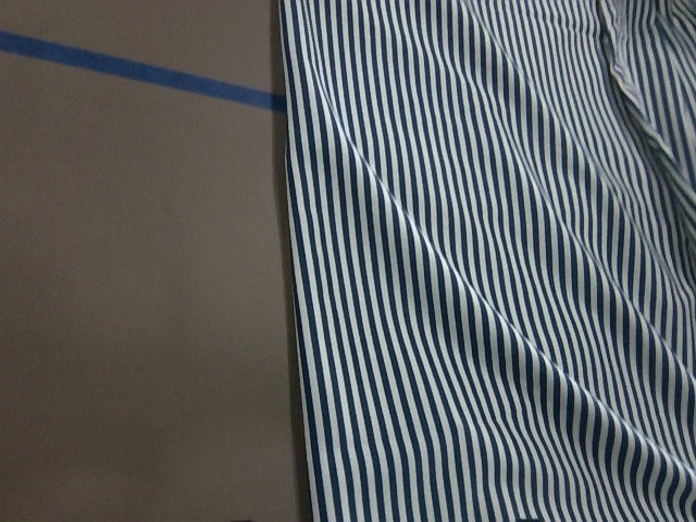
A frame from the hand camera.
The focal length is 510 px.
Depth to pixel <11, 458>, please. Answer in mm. 187
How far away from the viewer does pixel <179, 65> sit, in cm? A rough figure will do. 25
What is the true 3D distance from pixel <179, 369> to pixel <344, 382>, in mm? 73
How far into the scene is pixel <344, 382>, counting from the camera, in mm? 236
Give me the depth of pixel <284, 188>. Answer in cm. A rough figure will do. 25
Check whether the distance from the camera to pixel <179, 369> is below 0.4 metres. yes
